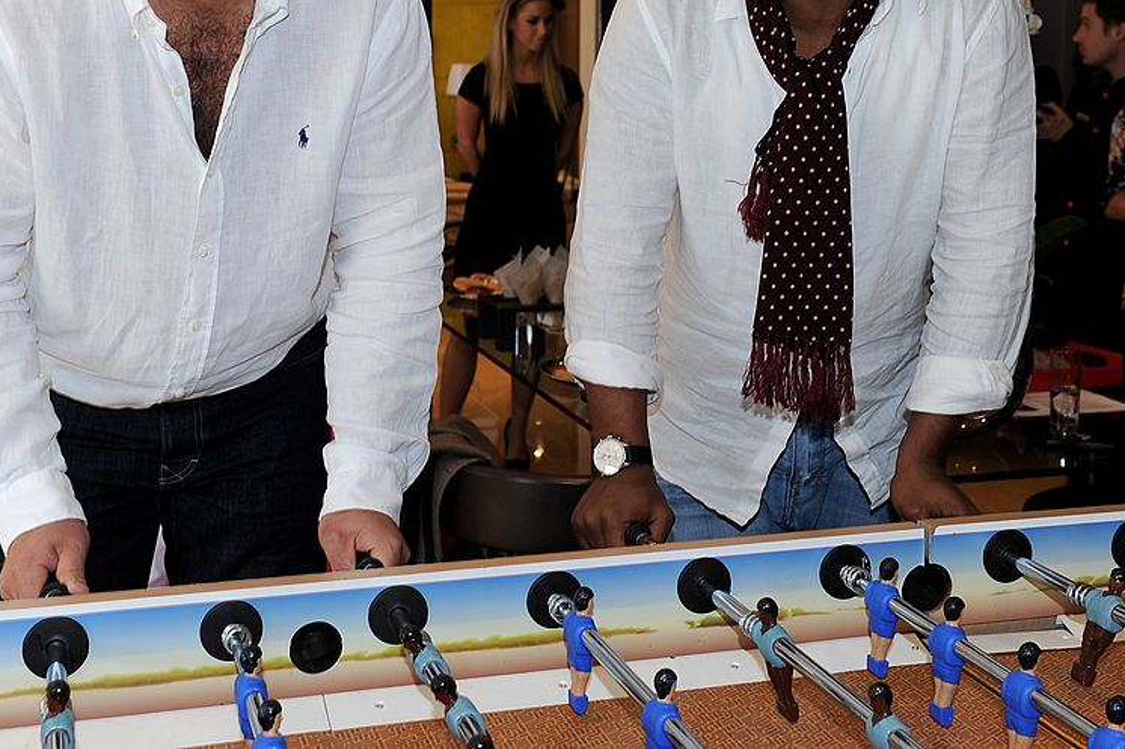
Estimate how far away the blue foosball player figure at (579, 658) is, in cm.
125.1
